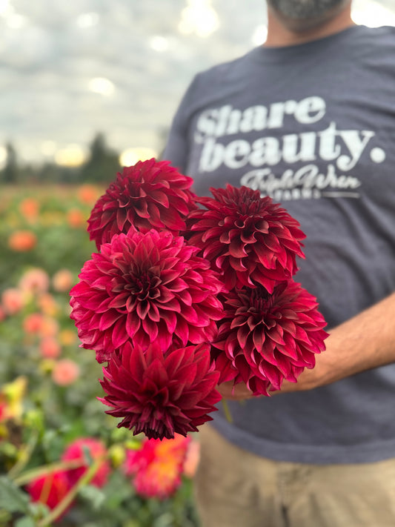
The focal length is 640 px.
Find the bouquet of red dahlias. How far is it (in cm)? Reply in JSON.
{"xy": [190, 297], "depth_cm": 58.7}
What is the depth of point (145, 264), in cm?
59.3
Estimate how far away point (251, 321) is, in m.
0.610
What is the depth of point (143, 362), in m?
0.575
